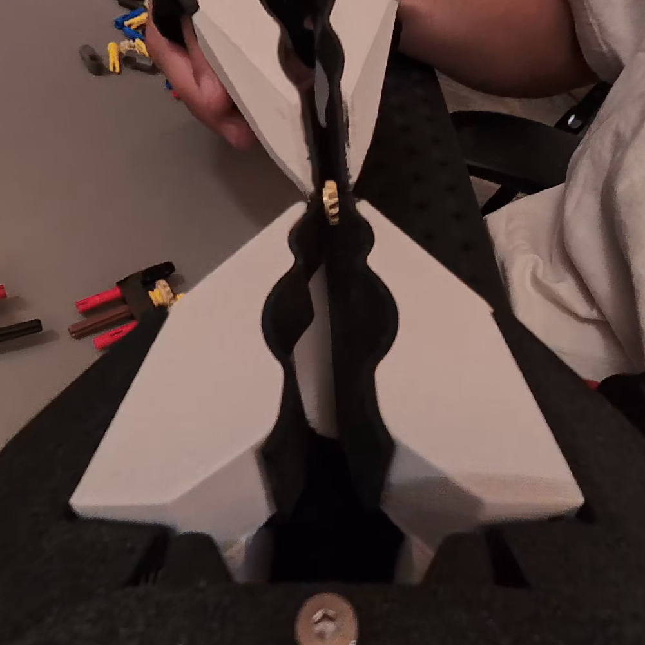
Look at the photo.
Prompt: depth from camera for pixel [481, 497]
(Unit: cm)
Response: 6.8

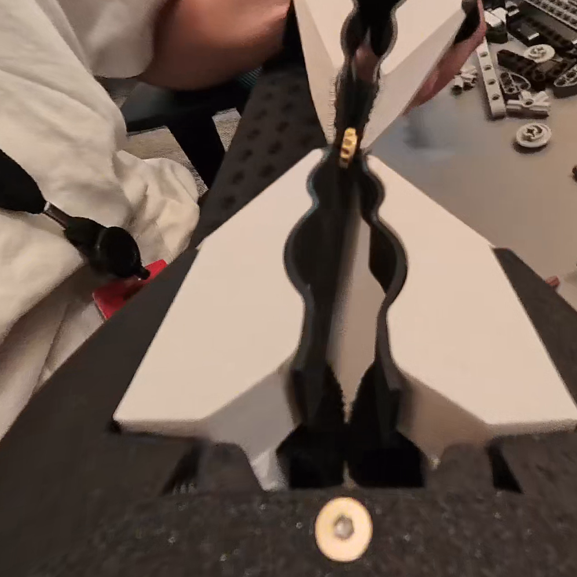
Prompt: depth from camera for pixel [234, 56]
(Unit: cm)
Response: 37.1

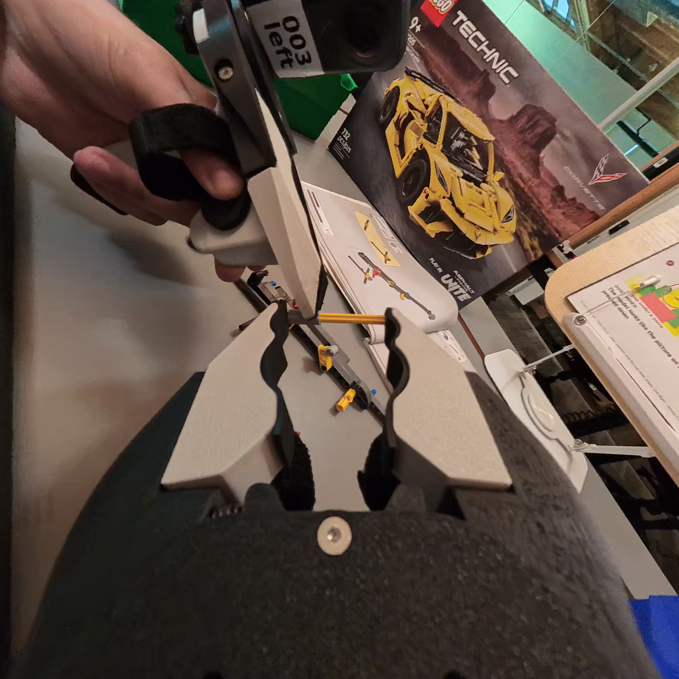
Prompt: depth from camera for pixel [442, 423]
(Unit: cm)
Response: 7.5

